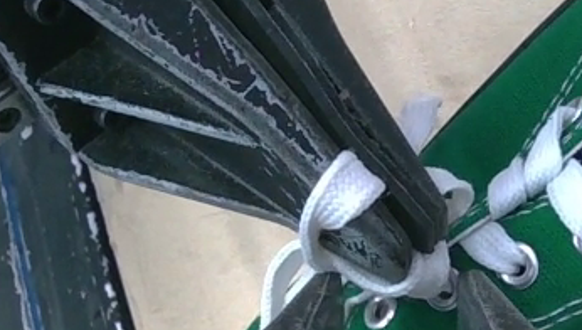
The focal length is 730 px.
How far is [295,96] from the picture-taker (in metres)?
0.13

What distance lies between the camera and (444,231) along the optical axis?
0.14 meters

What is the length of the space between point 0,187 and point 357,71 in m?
0.34

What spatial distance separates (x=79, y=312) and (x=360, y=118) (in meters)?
0.26

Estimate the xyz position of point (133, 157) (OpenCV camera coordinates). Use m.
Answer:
(-0.032, -0.001, 0.160)

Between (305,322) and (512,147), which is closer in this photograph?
(305,322)

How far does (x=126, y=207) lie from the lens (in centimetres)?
34.8

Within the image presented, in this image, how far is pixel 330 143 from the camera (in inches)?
5.04

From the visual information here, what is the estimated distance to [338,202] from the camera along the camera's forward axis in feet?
0.41

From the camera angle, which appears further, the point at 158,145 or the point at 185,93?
the point at 158,145

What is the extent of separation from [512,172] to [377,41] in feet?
0.38

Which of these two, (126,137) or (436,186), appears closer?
(436,186)

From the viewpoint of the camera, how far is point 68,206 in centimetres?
38.1

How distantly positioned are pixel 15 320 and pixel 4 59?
28.2 centimetres

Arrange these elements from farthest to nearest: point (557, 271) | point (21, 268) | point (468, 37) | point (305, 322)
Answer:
point (21, 268) → point (468, 37) → point (557, 271) → point (305, 322)

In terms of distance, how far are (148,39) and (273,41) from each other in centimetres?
2.2

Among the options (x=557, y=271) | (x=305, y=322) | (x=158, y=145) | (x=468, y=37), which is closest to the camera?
(x=305, y=322)

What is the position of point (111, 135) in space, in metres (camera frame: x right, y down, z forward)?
(-0.037, -0.006, 0.163)

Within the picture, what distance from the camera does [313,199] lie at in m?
0.12

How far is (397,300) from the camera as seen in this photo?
152mm

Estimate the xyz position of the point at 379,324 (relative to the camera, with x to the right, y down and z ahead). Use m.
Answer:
(0.019, 0.034, 0.154)

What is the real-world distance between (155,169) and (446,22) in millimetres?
116

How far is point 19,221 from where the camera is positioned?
1.345ft
